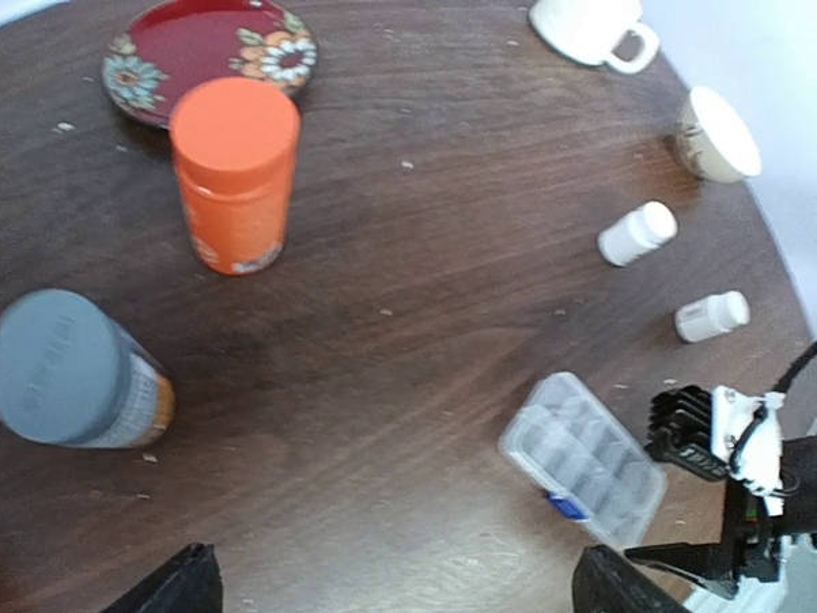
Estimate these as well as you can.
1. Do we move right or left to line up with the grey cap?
Pretty sure it's left.
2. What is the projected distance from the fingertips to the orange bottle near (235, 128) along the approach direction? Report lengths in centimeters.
Something like 11.8 cm.
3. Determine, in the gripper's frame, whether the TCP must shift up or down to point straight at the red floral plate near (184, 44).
Move the gripper up.
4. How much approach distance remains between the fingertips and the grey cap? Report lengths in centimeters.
Roughly 4.4 cm ahead of the tips.
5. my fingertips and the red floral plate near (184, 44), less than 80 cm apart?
yes
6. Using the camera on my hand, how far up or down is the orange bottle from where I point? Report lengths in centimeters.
Roughly 9.7 cm up.
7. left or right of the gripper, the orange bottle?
It's left for the orange bottle.
